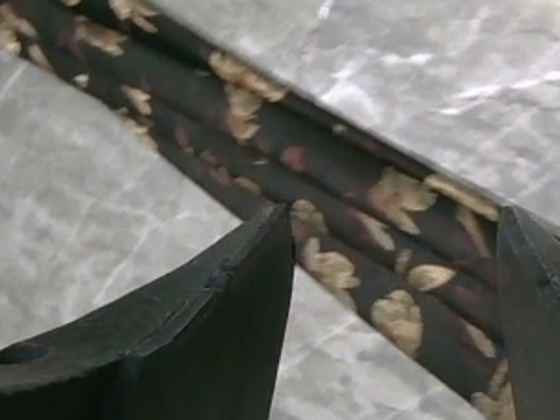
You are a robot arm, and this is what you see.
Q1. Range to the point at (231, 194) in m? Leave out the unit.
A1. 0.29

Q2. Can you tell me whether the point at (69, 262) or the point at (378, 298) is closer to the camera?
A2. point at (378, 298)

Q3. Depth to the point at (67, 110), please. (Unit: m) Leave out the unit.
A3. 0.34

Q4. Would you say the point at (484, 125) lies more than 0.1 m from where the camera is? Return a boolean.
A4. True

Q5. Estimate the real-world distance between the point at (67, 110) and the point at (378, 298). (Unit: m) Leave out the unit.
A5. 0.17

